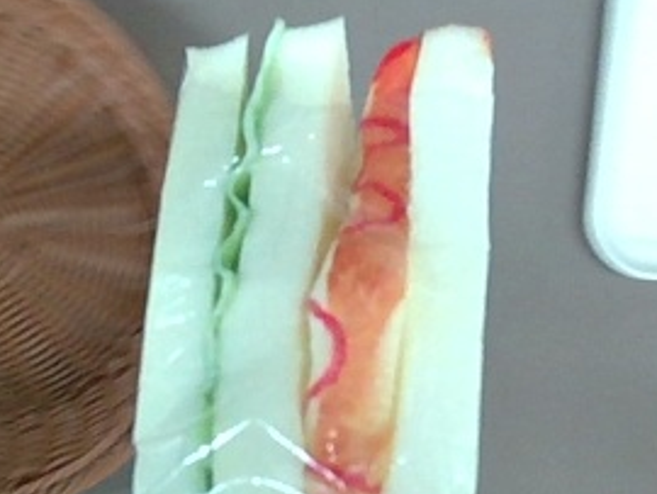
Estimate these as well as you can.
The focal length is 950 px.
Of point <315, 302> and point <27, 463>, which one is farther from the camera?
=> point <27, 463>
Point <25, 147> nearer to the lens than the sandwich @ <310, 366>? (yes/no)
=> no
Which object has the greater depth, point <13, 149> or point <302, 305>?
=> point <13, 149>
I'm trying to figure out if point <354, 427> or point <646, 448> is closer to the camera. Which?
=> point <354, 427>
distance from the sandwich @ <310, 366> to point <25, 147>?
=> 39.9 centimetres
